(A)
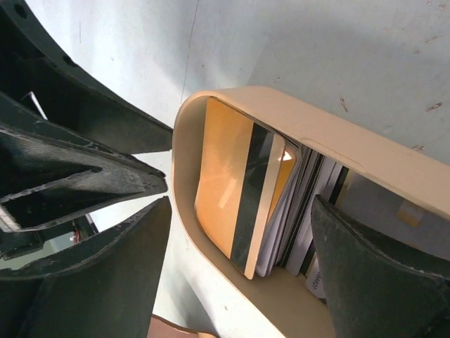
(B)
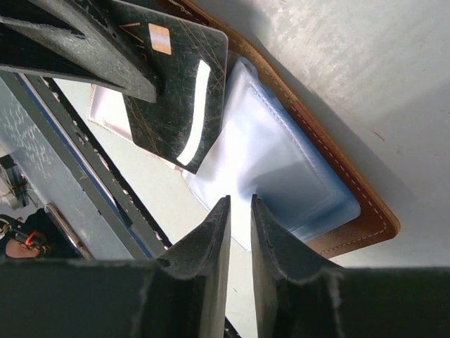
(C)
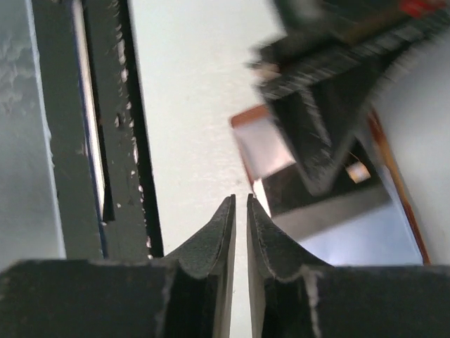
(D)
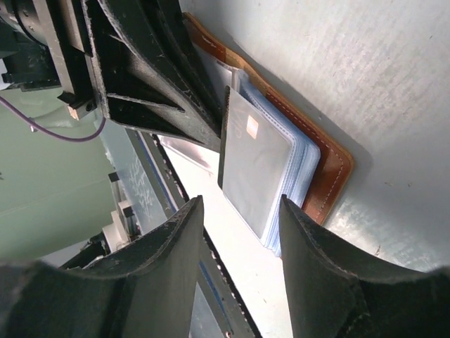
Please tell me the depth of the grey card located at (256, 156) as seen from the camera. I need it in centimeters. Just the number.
16.3
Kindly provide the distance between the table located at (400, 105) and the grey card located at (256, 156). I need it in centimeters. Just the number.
7.9
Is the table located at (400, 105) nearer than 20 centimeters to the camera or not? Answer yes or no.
yes
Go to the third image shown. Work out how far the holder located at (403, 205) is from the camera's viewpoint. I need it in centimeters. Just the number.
19.3
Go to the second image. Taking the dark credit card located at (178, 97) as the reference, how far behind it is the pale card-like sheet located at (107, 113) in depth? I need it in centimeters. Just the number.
3.2
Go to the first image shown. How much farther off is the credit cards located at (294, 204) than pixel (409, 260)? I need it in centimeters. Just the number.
7.2
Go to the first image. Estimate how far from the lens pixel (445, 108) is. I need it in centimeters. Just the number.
10.7
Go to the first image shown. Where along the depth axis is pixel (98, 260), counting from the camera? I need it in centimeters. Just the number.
7.8
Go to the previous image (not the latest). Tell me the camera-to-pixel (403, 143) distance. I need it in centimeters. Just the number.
19.6
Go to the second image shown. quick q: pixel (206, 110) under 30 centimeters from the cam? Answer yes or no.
yes
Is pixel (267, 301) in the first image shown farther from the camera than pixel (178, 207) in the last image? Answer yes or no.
no
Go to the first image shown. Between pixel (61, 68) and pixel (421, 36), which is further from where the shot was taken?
pixel (61, 68)
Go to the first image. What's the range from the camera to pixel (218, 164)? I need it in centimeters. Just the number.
15.9
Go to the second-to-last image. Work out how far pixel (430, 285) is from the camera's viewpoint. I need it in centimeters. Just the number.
3.0
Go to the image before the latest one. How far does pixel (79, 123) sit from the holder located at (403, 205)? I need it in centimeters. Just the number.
31.1
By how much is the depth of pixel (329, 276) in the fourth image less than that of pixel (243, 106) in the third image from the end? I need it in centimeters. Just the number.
5.9
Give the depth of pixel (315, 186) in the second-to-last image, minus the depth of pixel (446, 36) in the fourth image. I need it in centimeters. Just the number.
12.0
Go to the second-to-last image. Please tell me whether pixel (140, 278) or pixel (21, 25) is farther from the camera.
pixel (21, 25)
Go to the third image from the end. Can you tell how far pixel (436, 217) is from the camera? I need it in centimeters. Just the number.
9.6
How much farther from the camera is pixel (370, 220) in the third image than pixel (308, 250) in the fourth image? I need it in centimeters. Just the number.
11.6
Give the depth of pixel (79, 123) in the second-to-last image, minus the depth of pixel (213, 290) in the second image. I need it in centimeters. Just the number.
26.3
